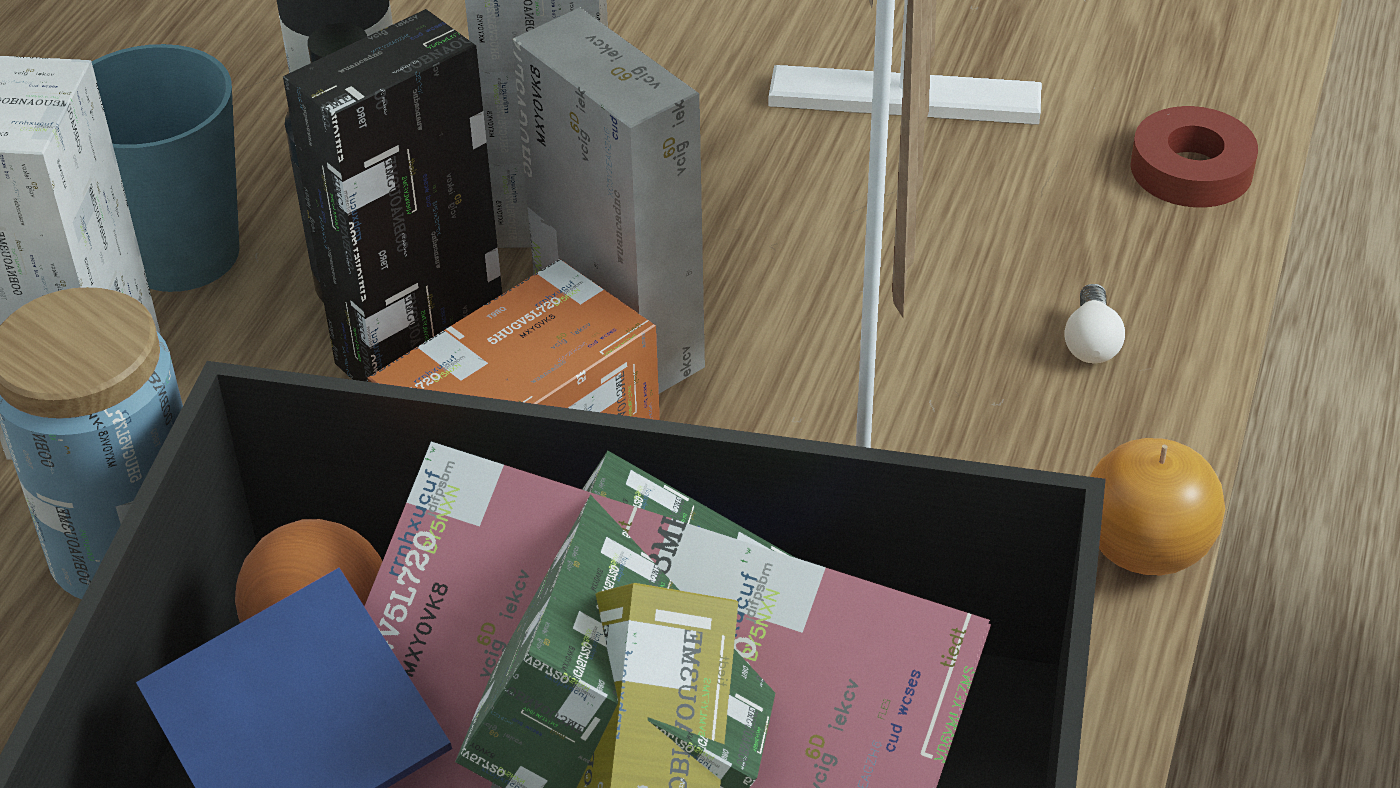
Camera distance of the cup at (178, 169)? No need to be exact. Approximately 1136 mm.
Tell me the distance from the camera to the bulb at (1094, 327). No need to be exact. Approximately 1129 mm.
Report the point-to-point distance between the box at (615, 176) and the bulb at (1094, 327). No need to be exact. Approximately 266 mm.
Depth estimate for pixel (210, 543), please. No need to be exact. Approximately 999 mm.
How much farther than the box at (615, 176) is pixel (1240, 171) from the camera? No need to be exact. Approximately 189 mm.
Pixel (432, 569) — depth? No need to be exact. Approximately 905 mm.
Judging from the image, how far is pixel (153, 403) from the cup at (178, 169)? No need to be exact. Approximately 205 mm.
